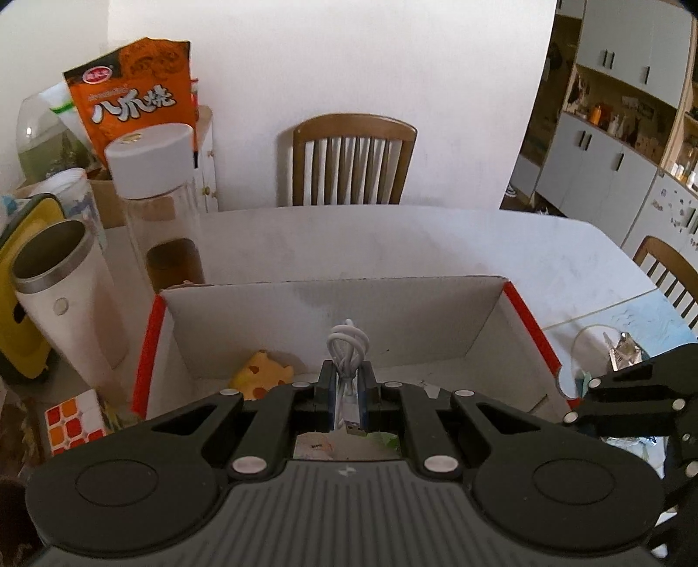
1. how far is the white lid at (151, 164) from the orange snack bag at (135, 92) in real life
The distance is about 11.3 in.
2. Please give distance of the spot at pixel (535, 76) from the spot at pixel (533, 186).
The distance is about 66.4 in.
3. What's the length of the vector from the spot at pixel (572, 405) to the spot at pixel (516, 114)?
Roughly 54.5 in.
